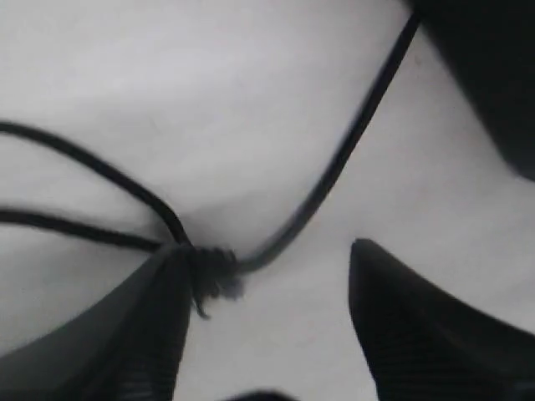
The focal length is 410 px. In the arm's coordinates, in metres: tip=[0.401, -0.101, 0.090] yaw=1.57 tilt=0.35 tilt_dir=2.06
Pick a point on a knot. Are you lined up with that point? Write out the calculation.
Knot: at (212, 266)
Where the gripper would land: (206, 204)
Error right in the picture ≈ 0.001 m
Error up in the picture ≈ -0.035 m
Picture right, in the arm's axes = (cos(yaw), sin(yaw)) = (cos(1.57), sin(1.57)) = (0.001, 1.000)
Picture up, in the arm's axes = (-sin(yaw), cos(yaw)) = (-1.000, 0.001)
Move = error right × picture right + error up × picture up = 0.001 × (0.001, 1.000) + (-0.035) × (-1.000, 0.001) = (0.035, 0.001) m
Target = tip + move = (0.401, -0.101) + (0.035, 0.001) = (0.436, -0.100) m
Length of the move = √(0.035² + 0.001²) = 0.035 m
Lined up (within 0.02 m)? 0.035 ≥ 0.02, so no
